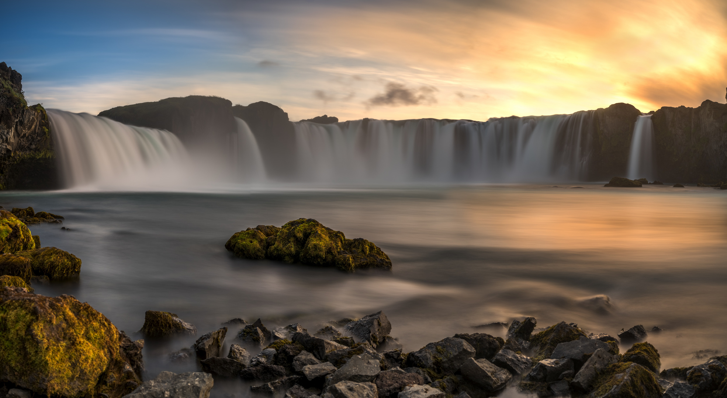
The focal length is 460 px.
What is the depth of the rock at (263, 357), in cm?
370.9
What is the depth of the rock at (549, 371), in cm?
347.9
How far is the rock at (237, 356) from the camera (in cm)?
381.4
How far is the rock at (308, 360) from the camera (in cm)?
359.6
